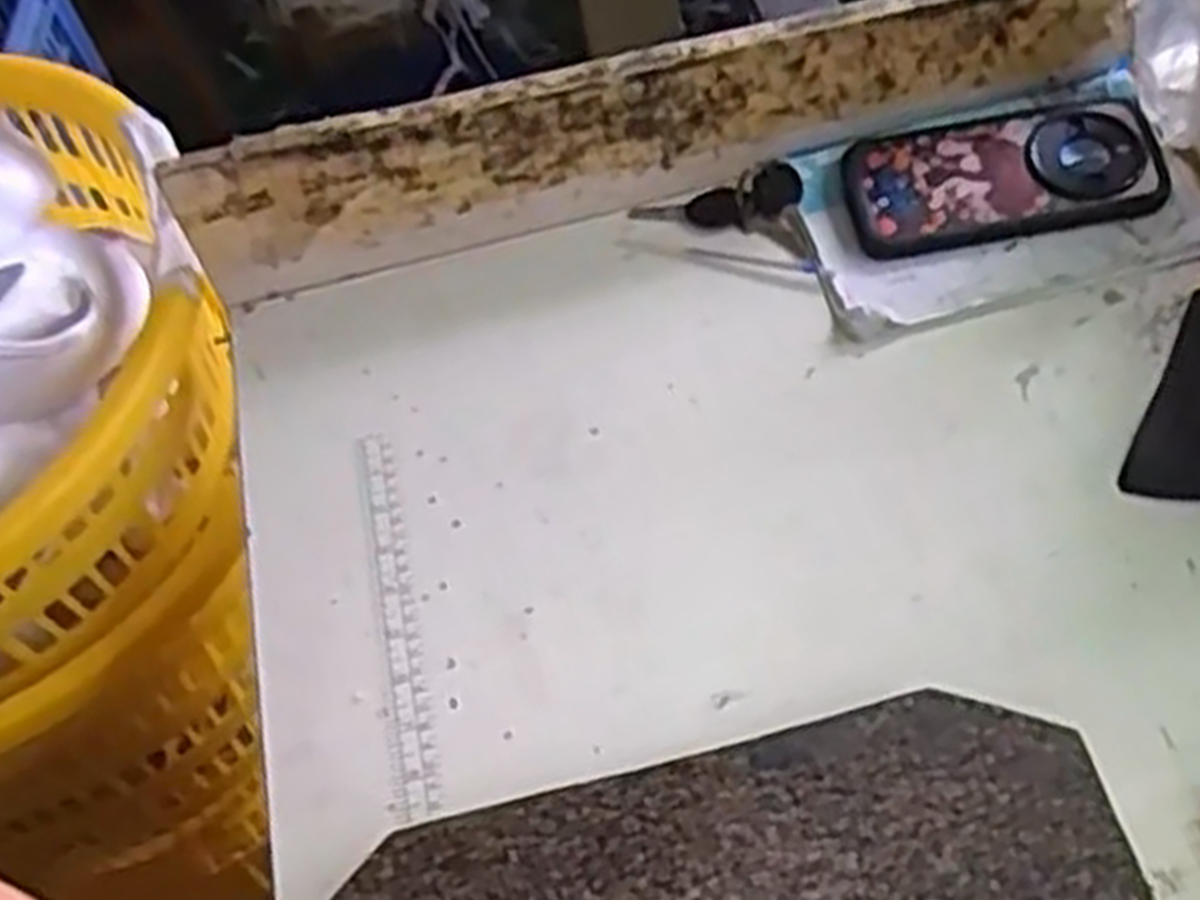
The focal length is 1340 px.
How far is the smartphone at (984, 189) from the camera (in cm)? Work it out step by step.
Edge pixels: (844, 205), (1159, 150)
Real span parallel to the image plane ≈ 17.8 cm
Span in pixels = √((1159 - 844)² + (205 - 150)²) = 320 px
Distance = focal length · real span / span in pixels = 1340 · 17.8 / 320 = 74.5 cm
